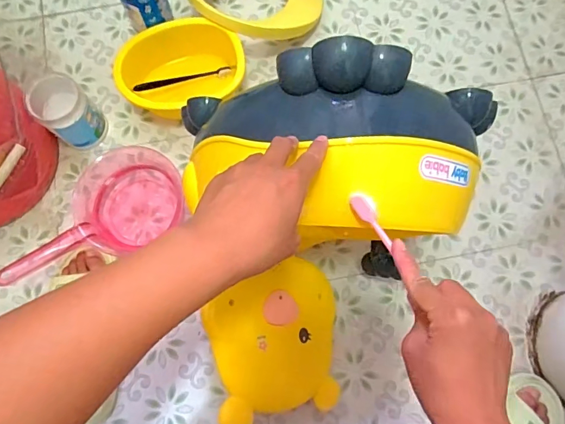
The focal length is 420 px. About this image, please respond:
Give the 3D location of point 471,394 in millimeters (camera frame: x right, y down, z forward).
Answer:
(124, 119, 277)

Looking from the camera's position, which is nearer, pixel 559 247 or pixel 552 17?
pixel 559 247

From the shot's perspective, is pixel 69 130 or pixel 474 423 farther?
pixel 69 130

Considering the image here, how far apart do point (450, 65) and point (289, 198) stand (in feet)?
2.254

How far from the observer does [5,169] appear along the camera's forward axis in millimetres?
596

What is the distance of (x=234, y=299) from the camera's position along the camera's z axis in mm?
565

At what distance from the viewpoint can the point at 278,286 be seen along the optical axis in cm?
61.4

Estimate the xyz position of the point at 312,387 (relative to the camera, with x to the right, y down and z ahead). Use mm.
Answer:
(43, 254, 610)

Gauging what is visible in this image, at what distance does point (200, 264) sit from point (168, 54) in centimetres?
59.1

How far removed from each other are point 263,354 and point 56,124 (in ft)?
1.552

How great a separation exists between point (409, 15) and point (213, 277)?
31.46 inches

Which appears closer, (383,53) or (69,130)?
(383,53)

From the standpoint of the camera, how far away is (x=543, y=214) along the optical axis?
762 millimetres

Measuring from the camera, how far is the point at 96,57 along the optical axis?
0.795m

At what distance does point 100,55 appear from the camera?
0.797 metres

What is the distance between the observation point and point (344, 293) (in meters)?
0.710

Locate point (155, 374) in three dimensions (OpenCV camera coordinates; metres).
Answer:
(-0.204, 0.261, 0.670)

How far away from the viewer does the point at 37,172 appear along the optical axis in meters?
0.687

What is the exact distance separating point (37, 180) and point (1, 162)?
101 millimetres

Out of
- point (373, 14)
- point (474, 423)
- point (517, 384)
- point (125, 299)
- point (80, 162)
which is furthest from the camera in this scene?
point (373, 14)

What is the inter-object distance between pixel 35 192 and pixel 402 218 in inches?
24.33

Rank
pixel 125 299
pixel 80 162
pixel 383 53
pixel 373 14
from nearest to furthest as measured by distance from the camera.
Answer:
pixel 125 299
pixel 383 53
pixel 80 162
pixel 373 14

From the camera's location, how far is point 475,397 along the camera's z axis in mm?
277
